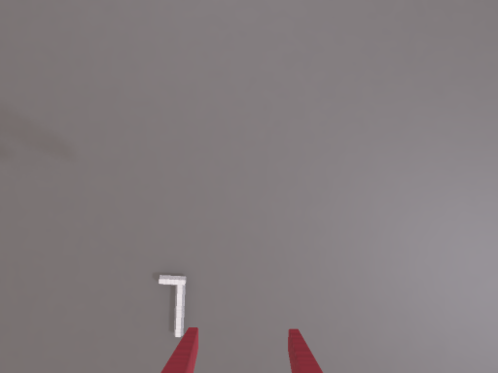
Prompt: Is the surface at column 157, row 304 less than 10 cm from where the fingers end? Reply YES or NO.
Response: NO

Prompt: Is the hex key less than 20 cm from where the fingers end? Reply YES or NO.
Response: YES

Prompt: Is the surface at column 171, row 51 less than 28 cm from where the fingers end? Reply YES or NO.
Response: YES

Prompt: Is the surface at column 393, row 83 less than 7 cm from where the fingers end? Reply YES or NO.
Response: NO

